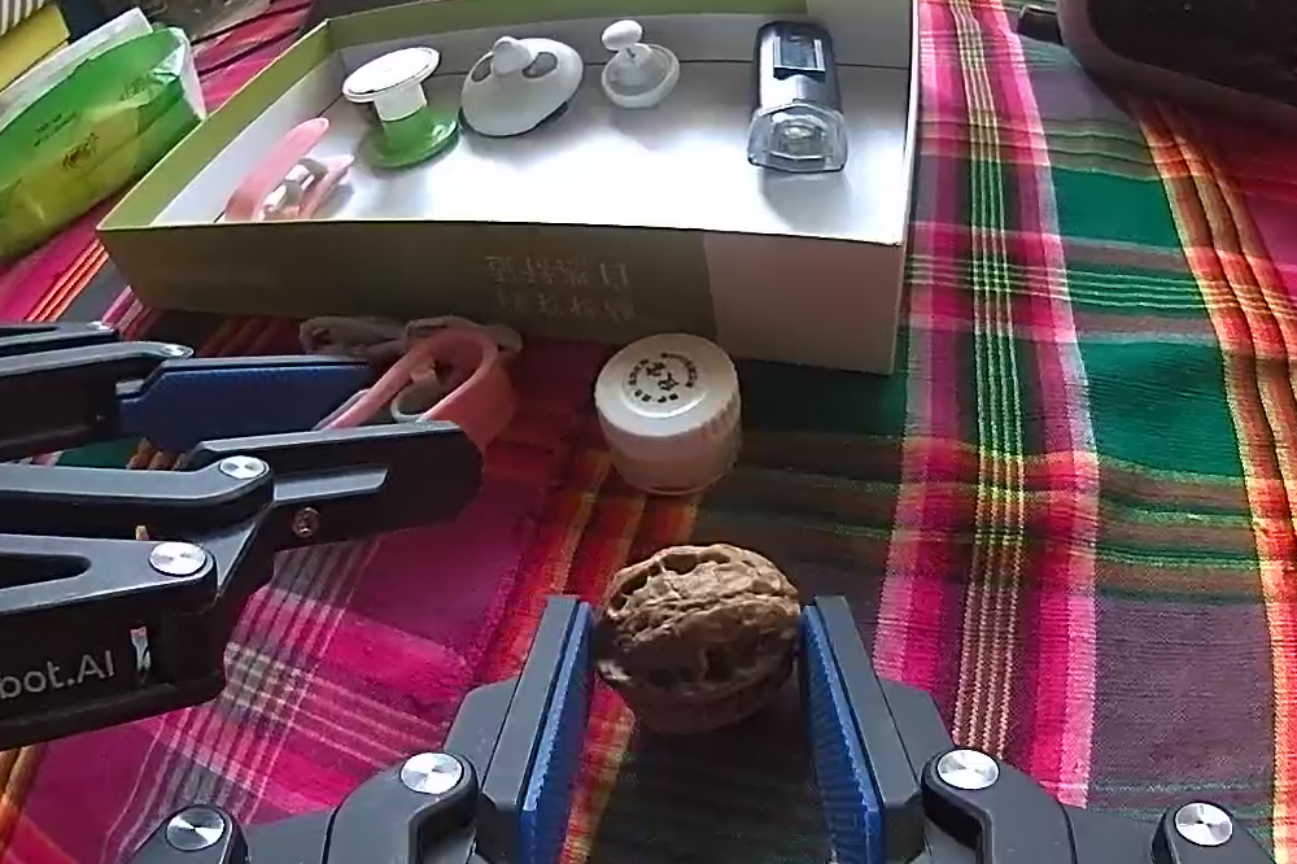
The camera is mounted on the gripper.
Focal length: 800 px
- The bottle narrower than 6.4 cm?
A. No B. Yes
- B
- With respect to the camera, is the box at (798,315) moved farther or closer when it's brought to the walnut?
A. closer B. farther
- A
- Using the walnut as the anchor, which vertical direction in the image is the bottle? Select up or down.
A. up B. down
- A
